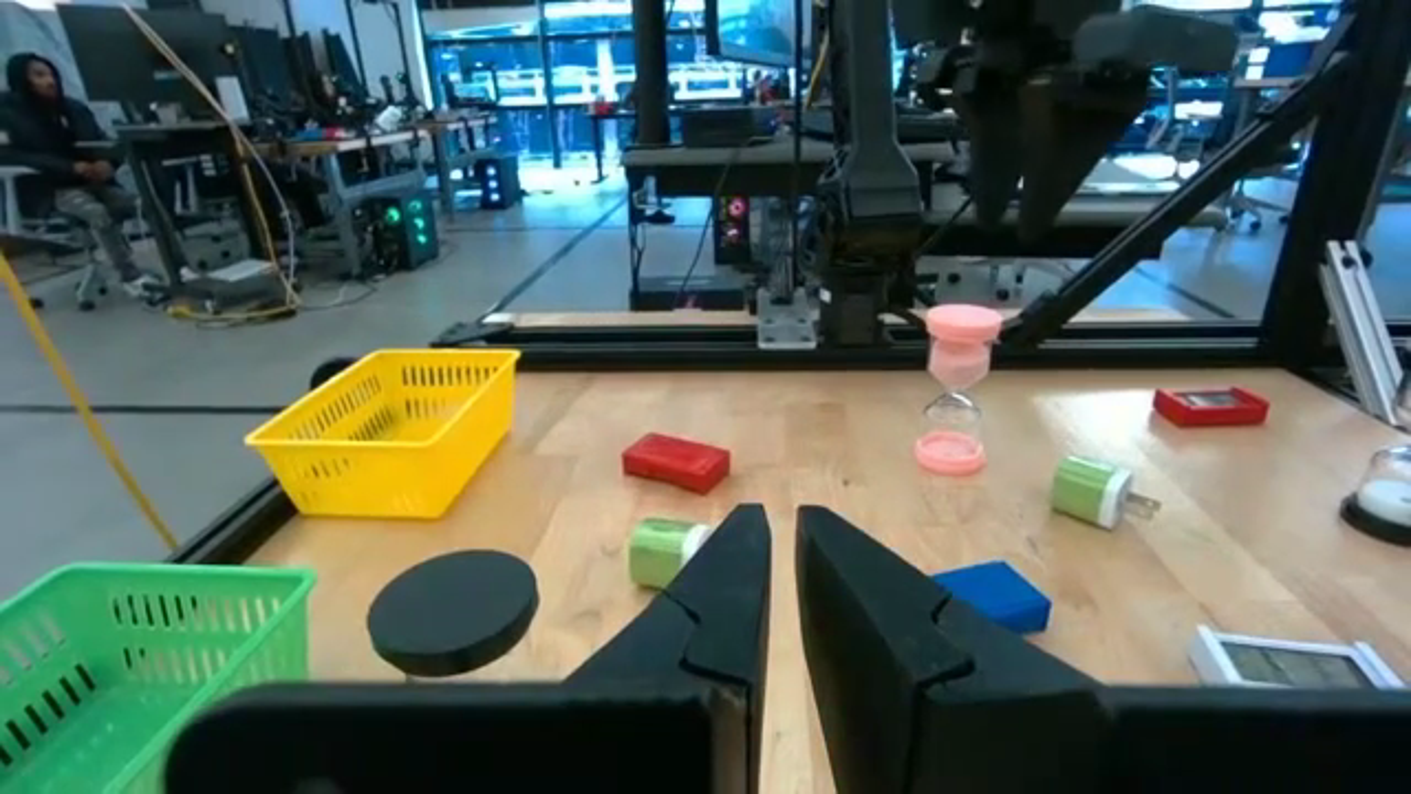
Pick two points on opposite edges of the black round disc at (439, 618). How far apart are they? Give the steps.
Actual size ≈ 4.4 cm
Edge pixels: (371, 641), (536, 586)
Size in pixels = √((536 − 371)² + (641 − 586)²) = 174 px
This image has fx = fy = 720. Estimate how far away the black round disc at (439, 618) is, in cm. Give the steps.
Distance = focal length × actual size ÷ size in pixels = 720 × 4.4 ÷ 174 = 18.2 cm
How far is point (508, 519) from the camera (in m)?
0.416
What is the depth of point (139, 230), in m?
3.665
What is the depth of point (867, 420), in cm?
52.2
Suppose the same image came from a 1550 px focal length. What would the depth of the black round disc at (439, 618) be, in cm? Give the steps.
Distance = focal length × actual size ÷ size in pixels = 1550 × 4.4 ÷ 174 = 39.2 cm
